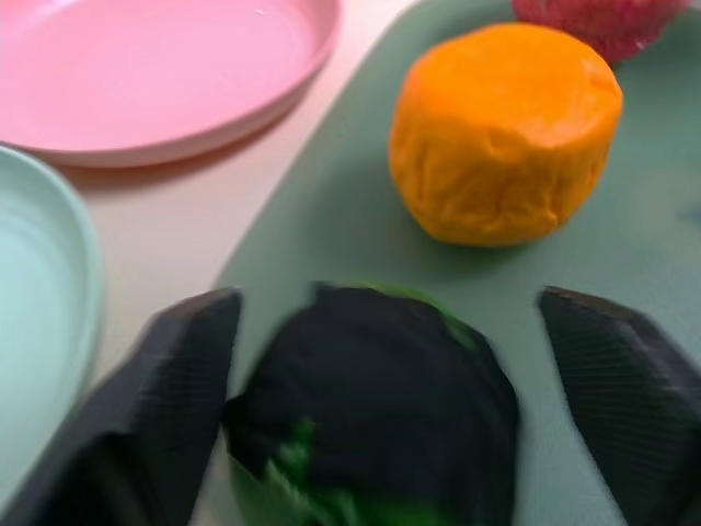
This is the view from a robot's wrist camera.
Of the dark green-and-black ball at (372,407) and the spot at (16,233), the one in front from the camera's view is the dark green-and-black ball at (372,407).
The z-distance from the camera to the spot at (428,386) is 83 millimetres.
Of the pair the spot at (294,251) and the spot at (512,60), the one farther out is the spot at (294,251).
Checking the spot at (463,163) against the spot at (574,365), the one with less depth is the spot at (574,365).
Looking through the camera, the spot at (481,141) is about 114 millimetres away.
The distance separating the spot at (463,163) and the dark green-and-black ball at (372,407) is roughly 71 millimetres.
